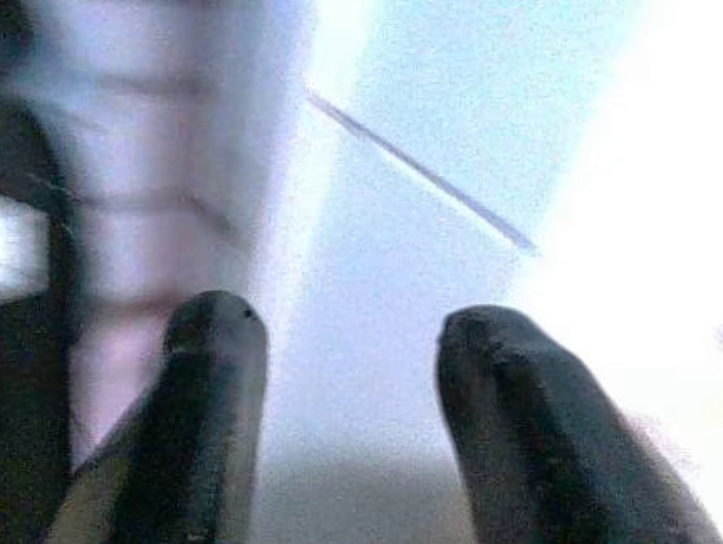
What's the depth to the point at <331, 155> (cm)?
30.3 centimeters.
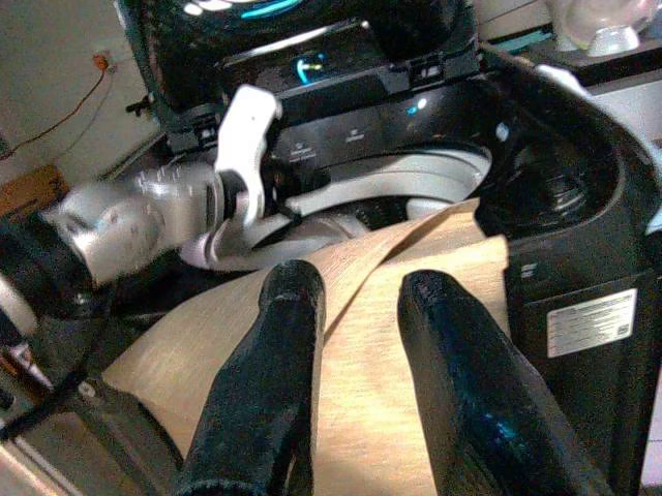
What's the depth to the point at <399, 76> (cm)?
58.2 centimeters.
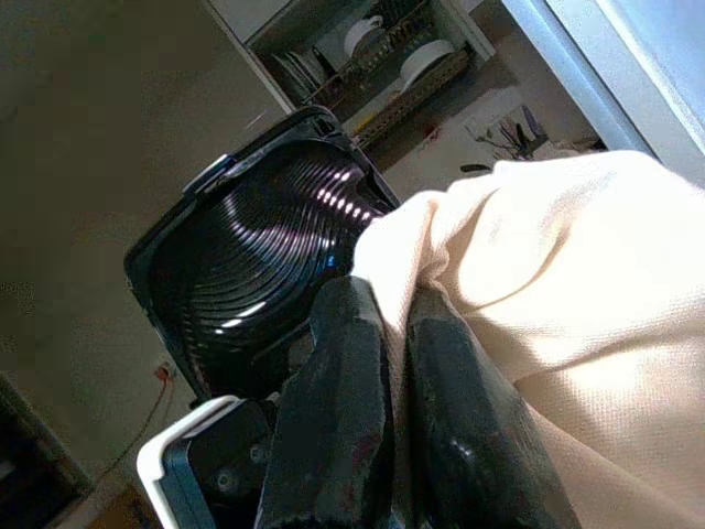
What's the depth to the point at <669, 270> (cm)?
8.9 centimeters.
